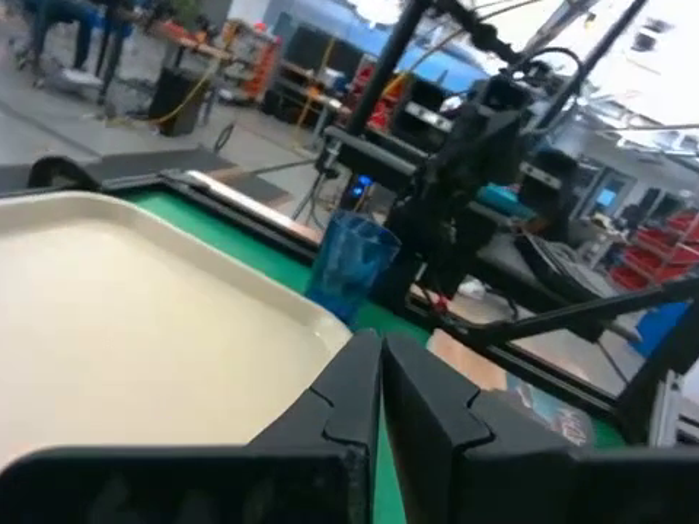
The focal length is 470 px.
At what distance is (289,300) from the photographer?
0.513m

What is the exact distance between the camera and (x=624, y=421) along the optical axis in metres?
0.620

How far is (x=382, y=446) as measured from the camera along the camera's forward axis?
0.387 m

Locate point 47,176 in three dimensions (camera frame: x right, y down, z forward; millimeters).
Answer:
(-357, -101, 546)

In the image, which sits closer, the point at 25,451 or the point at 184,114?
the point at 25,451

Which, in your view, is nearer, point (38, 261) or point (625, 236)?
point (38, 261)

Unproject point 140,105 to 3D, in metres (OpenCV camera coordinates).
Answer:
(-2.034, -1.522, 4.530)

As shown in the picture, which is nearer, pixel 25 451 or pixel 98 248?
pixel 25 451

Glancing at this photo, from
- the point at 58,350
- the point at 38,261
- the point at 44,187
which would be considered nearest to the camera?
the point at 58,350

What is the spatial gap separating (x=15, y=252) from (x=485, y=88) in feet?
1.563

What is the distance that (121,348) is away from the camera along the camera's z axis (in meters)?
0.356

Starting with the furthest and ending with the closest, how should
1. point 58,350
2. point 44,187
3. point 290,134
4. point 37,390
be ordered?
point 290,134
point 44,187
point 58,350
point 37,390

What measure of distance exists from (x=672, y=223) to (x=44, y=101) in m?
5.720

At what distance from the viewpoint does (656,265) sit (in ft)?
15.000

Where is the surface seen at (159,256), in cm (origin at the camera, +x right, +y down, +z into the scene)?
(-20.5, -0.5, 50.4)

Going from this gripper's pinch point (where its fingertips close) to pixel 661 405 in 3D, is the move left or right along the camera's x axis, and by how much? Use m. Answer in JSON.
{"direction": "right", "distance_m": 0.378}

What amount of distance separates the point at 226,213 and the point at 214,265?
0.594 feet

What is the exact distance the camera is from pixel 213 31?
521.8 cm

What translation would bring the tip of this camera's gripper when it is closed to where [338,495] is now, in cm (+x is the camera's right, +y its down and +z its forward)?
(-0.8, -0.3, -7.5)

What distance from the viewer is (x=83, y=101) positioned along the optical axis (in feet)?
13.752

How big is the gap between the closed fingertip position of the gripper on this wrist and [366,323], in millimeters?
480

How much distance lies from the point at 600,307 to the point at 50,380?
601 millimetres

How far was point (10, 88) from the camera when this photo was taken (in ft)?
11.991

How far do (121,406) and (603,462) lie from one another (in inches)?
13.01

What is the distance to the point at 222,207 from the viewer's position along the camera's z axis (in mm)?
694

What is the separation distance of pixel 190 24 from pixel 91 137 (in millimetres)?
2208

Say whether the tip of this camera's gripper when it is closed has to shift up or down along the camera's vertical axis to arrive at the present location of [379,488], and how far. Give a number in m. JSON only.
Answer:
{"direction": "down", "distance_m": 0.148}
